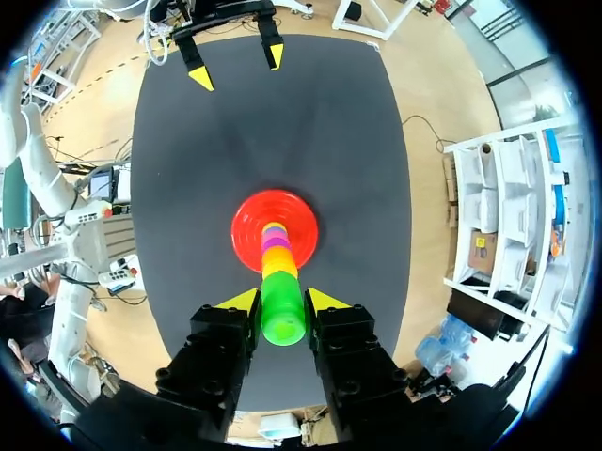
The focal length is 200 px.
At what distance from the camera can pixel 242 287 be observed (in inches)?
15.77

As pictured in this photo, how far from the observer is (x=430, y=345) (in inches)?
47.74

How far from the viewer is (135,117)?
0.347m

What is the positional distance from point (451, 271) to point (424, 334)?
2.121ft

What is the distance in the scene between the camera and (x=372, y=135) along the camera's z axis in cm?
39.4

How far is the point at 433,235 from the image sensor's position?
1200 mm

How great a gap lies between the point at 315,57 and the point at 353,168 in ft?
0.986

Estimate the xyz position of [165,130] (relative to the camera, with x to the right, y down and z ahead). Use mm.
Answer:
(-288, -207, 360)

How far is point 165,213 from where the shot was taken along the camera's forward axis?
1.233ft

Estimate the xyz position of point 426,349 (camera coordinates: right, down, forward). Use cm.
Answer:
(126.2, 119.7, 121.1)

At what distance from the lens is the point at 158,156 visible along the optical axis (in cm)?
36.4

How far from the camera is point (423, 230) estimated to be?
1.192m

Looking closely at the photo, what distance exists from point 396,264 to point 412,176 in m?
1.018

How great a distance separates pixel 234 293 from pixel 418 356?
2.010m

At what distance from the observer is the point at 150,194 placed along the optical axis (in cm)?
36.9

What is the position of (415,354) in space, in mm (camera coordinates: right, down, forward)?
(1233, 1331, 1320)

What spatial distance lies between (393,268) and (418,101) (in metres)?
1.463

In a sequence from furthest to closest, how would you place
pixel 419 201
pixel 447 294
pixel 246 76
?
1. pixel 447 294
2. pixel 419 201
3. pixel 246 76

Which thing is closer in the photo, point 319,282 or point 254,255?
point 254,255

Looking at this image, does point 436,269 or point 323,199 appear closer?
point 323,199

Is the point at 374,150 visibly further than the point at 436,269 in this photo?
No

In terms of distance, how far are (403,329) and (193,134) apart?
1829 mm

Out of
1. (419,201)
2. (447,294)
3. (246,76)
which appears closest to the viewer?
(246,76)
